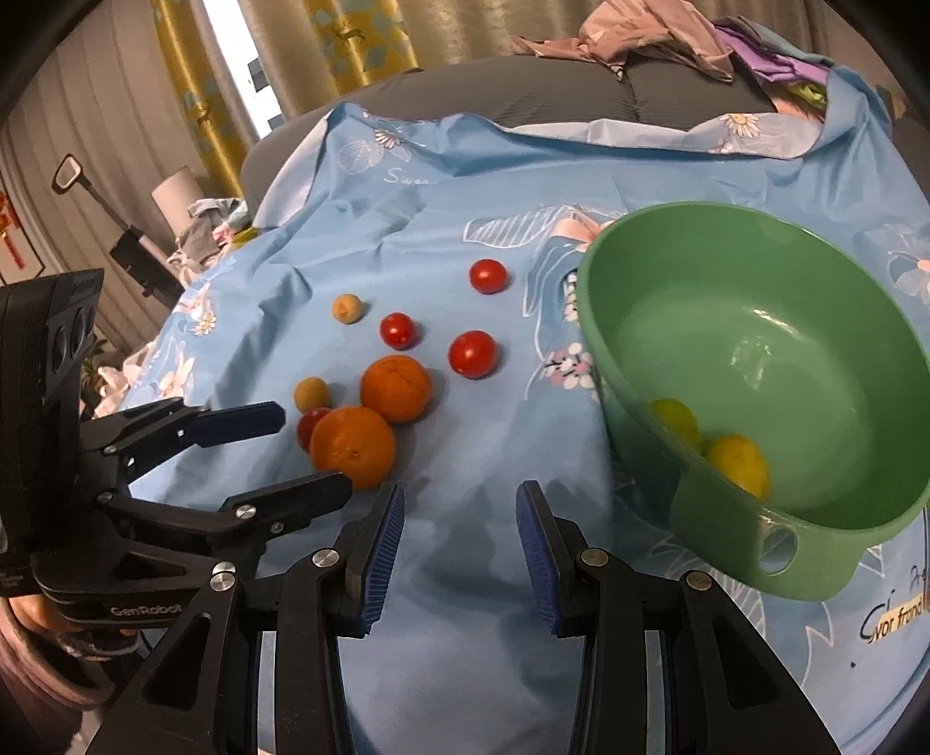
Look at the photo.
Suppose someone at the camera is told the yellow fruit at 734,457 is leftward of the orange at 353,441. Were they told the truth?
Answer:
no
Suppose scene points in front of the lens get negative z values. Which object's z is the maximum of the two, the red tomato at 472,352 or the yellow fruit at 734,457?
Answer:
the yellow fruit
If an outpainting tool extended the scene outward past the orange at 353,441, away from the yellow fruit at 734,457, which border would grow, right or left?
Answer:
left
